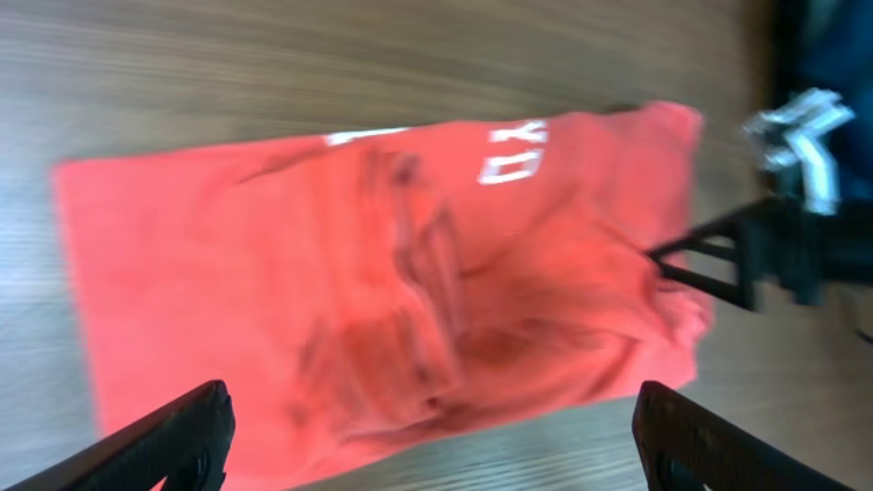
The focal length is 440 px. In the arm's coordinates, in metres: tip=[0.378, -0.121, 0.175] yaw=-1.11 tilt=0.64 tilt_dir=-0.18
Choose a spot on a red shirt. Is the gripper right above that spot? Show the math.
Red shirt: at (370, 288)
Spot straight below the gripper: (309, 315)
Offset right in the picture ≈ 0.036 m
Offset up in the picture ≈ 0.016 m
Picture right, in the arm's axes = (cos(yaw), sin(yaw)) = (cos(-1.11), sin(-1.11)) = (0.445, -0.896)
Picture up, in the arm's axes = (-sin(yaw), cos(yaw)) = (0.896, 0.445)
Move = offset right * picture right + offset up * picture up = 0.036 * (0.445, -0.896) + 0.016 * (0.896, 0.445) = (0.030, -0.025) m
Target = tip + move = (0.378, -0.121) + (0.030, -0.025) = (0.408, -0.146) m
Distance to move = sqrt(0.030^2 + (-0.025)^2) = 0.039 m
Lined up (within 0.02 m)? 0.039 >= 0.02, so no
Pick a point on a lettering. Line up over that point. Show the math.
Lettering: at (501, 177)
Spot straight below the gripper: (309, 315)
Offset right in the picture ≈ 0.128 m
Offset up in the picture ≈ 0.092 m
Picture right, in the arm's axes = (cos(yaw), sin(yaw)) = (cos(-1.11), sin(-1.11)) = (0.445, -0.896)
Picture up, in the arm's axes = (-sin(yaw), cos(yaw)) = (0.896, 0.445)
Move = offset right * picture right + offset up * picture up = 0.128 * (0.445, -0.896) + 0.092 * (0.896, 0.445) = (0.139, -0.074) m
Target = tip + move = (0.378, -0.121) + (0.139, -0.074) = (0.517, -0.195) m
Distance to move = sqrt(0.139^2 + (-0.074)^2) = 0.157 m
Already lined up (within 0.02 m)? 0.157 >= 0.02, so no
